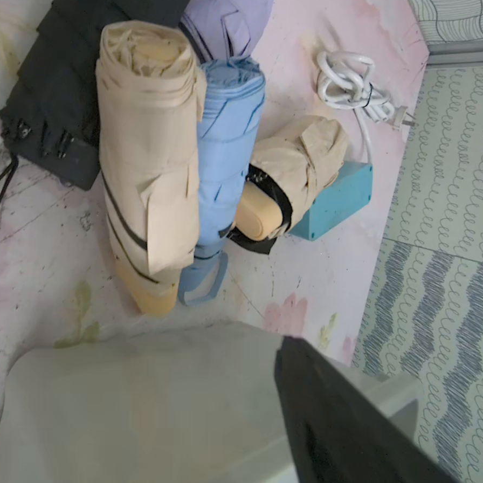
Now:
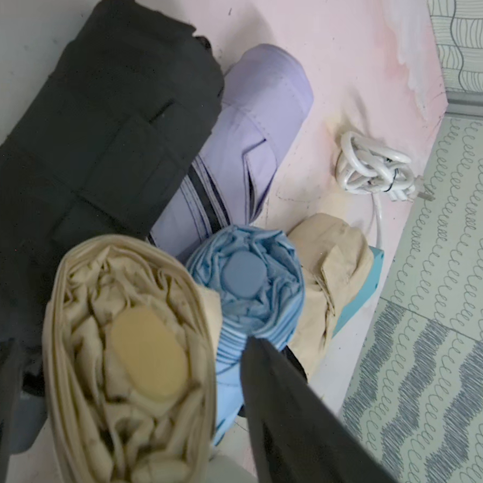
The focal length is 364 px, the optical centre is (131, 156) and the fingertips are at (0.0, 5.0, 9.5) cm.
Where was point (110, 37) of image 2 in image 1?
out of view
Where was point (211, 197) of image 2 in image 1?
[200, 47]
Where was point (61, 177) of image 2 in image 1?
out of view
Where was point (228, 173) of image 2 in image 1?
[211, 30]
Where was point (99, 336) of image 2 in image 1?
[129, 50]
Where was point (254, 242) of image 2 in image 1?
[230, 62]
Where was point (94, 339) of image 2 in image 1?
[126, 51]
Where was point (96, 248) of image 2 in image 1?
[124, 26]
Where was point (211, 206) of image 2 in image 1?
[201, 52]
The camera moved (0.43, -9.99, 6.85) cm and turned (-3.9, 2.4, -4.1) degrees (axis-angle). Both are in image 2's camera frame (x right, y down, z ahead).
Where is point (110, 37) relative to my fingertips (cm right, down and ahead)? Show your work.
Match in image 1: out of view, so can't triangulate
Estimated depth ≈ 12.4 cm
Right of the camera ≈ -0.7 cm
Down from the camera ≈ -3.8 cm
Offset = (right, down, depth) - fingertips = (-0.7, -3.8, 12.4) - (0.0, 5.0, 9.5) = (-0.7, -8.8, 2.9) cm
Between the fingers? no
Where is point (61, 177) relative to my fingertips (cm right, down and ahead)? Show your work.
Match in image 1: out of view, so can't triangulate
Estimated depth ≈ 11.5 cm
Right of the camera = (x - centre x) · depth / focal length = (61 - 131) · 11.5 / 364 = -2.2 cm
Down from the camera = (y - centre y) · depth / focal length = (177 - 156) · 11.5 / 364 = 0.7 cm
Offset = (right, down, depth) - fingertips = (-2.2, 0.7, 11.5) - (0.0, 5.0, 9.5) = (-2.2, -4.3, 2.0) cm
Between the fingers? no
